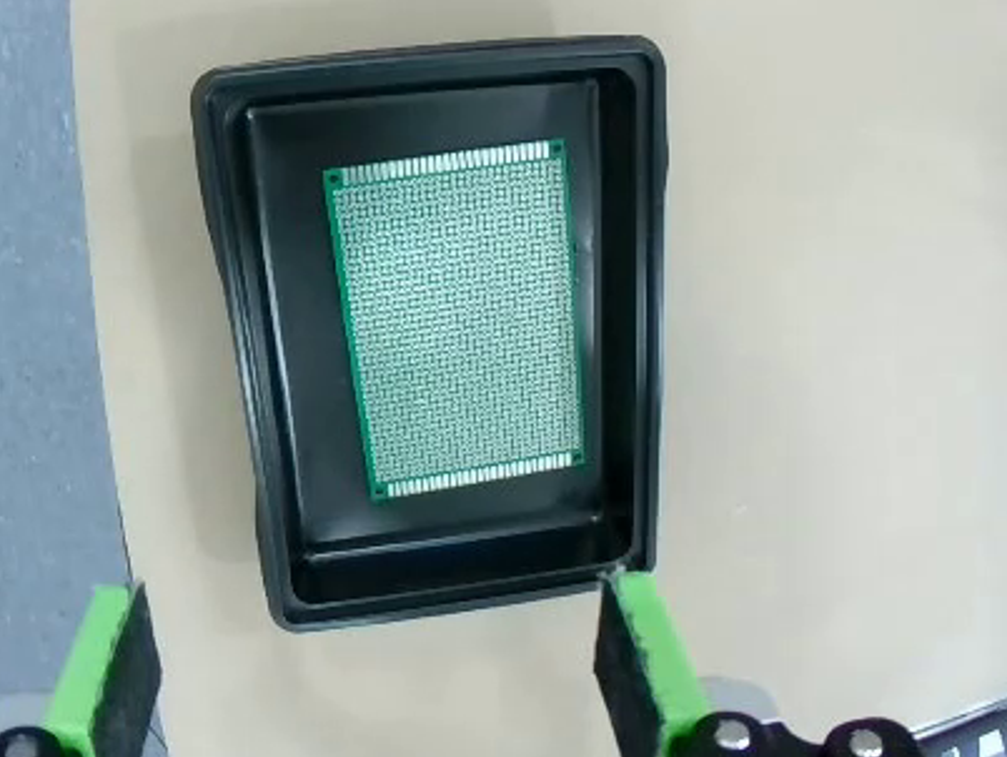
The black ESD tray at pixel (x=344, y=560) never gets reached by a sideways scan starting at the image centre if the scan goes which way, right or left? right
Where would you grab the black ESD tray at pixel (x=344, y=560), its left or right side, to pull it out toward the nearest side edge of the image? left
